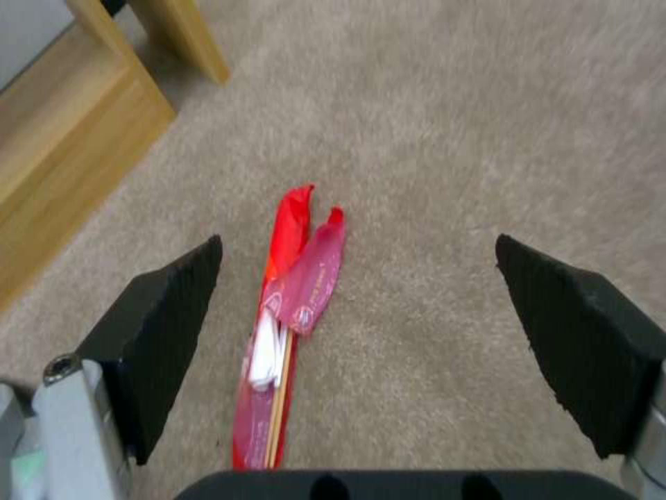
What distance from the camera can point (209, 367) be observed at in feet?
1.226

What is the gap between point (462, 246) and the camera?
0.345m

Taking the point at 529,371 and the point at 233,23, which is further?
the point at 233,23

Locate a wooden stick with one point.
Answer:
(278, 409)

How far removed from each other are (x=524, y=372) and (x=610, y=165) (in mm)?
185

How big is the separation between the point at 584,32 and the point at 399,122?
23.2 cm

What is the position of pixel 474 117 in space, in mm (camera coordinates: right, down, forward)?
(170, -121, 407)

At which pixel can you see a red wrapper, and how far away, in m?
(291, 313), 0.332 m

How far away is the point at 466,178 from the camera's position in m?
0.375

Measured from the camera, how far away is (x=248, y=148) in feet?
1.657

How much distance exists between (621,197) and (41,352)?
688 mm

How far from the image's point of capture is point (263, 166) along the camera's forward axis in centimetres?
47.7

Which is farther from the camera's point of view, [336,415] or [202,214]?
[202,214]

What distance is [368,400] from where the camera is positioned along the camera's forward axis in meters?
0.314

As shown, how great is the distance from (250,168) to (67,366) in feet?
1.412

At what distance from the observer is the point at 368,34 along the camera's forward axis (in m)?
0.545

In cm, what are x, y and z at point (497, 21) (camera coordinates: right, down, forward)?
(22.6, -23.8, 46.2)

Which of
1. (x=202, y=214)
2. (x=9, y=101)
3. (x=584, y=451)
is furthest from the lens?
(x=9, y=101)

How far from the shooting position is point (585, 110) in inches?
14.21
